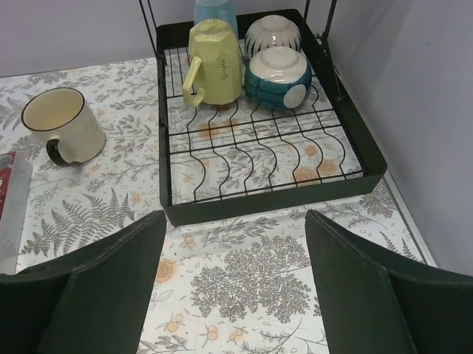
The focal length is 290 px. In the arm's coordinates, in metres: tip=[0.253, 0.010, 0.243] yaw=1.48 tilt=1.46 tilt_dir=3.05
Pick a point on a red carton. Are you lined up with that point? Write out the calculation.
Red carton: at (15, 169)
Where the gripper would land if lowered vertically: (244, 305)
Offset right in the picture ~ -0.335 m
Offset up in the picture ~ 0.180 m
Picture right, in the arm's axes = (cos(yaw), sin(yaw)) = (cos(1.48), sin(1.48)) = (0.091, 0.996)
Picture up, in the arm's axes = (-sin(yaw), cos(yaw)) = (-0.996, 0.091)
Move = offset right * picture right + offset up * picture up = -0.335 * (0.091, 0.996) + 0.180 * (-0.996, 0.091) = (-0.210, -0.317) m
Goal = tip + move = (0.253, 0.010) + (-0.210, -0.317) = (0.043, -0.307) m
Distance to move = sqrt((-0.210)**2 + (-0.317)**2) = 0.380 m
Lined up (within 0.02 m)? 0.380 >= 0.02, so no
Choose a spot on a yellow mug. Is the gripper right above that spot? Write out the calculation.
Yellow mug: at (216, 77)
Where the gripper would land if lowered vertically: (244, 305)
Offset right in the picture ~ -0.039 m
Offset up in the picture ~ 0.314 m
Picture right, in the arm's axes = (cos(yaw), sin(yaw)) = (cos(1.48), sin(1.48)) = (0.091, 0.996)
Picture up, in the arm's axes = (-sin(yaw), cos(yaw)) = (-0.996, 0.091)
Move = offset right * picture right + offset up * picture up = -0.039 * (0.091, 0.996) + 0.314 * (-0.996, 0.091) = (-0.316, -0.010) m
Goal = tip + move = (0.253, 0.010) + (-0.316, -0.010) = (-0.063, 0.000) m
Distance to move = sqrt((-0.316)**2 + (-0.010)**2) = 0.316 m
Lined up (within 0.02 m)? 0.316 >= 0.02, so no
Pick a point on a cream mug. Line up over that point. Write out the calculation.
Cream mug: at (60, 117)
Where the gripper would land if lowered vertically: (244, 305)
Offset right in the picture ~ -0.283 m
Offset up in the picture ~ 0.261 m
Picture right, in the arm's axes = (cos(yaw), sin(yaw)) = (cos(1.48), sin(1.48)) = (0.091, 0.996)
Picture up, in the arm's axes = (-sin(yaw), cos(yaw)) = (-0.996, 0.091)
Move = offset right * picture right + offset up * picture up = -0.283 * (0.091, 0.996) + 0.261 * (-0.996, 0.091) = (-0.286, -0.258) m
Goal = tip + move = (0.253, 0.010) + (-0.286, -0.258) = (-0.033, -0.248) m
Distance to move = sqrt((-0.286)**2 + (-0.258)**2) = 0.385 m
Lined up before moving (within 0.02 m)? 0.385 >= 0.02, so no
